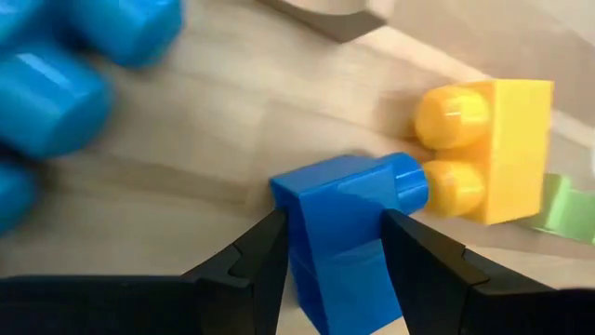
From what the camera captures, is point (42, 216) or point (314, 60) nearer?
point (42, 216)

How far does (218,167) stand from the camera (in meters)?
0.12

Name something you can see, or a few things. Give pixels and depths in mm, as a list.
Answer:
- small blue brick [343,226]: 105 mm

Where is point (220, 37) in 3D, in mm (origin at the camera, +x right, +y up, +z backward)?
(-29, 48, -109)

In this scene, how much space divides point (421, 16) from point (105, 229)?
16.0 cm

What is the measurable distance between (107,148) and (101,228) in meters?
0.03

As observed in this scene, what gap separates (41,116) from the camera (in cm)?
6.9

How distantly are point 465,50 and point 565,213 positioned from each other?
124 millimetres

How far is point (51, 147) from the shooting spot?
0.244ft

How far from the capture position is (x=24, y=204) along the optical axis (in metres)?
0.08

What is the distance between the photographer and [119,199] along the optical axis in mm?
104

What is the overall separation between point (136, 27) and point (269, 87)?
5.3 cm

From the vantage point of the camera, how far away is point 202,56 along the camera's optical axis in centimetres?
10.7

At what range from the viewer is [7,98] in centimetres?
6.7

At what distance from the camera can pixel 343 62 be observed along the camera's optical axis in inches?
5.08

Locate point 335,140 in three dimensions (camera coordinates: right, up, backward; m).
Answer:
(0.015, 0.013, -0.133)

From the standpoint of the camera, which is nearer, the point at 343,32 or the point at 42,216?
the point at 42,216
